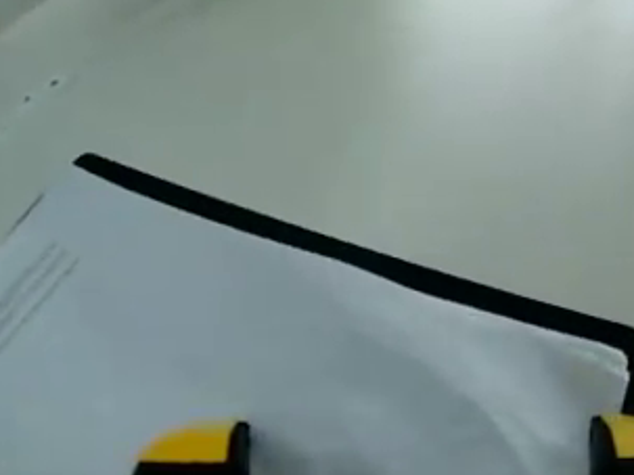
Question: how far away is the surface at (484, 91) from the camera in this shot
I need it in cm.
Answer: roughly 23.5 cm

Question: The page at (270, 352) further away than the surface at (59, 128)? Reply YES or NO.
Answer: NO

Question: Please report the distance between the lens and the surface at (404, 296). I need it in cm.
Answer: roughly 14.5 cm

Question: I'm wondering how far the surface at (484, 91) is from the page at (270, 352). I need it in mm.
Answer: roughly 192 mm

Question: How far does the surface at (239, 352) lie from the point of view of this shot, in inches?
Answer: roughly 5.7 in

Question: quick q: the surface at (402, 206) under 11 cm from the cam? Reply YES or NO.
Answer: NO

